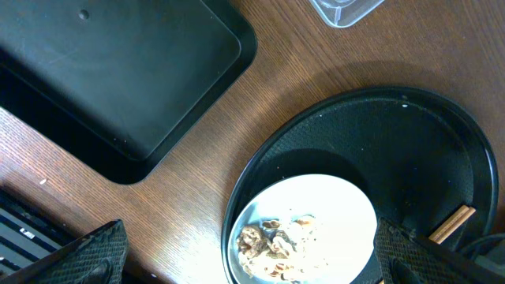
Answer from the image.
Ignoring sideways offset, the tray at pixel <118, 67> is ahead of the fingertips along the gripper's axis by 7.0 in.
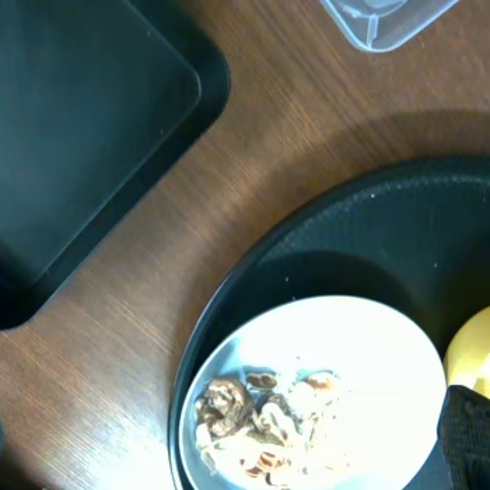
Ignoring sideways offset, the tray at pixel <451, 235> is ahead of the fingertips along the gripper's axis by 8.2 in.
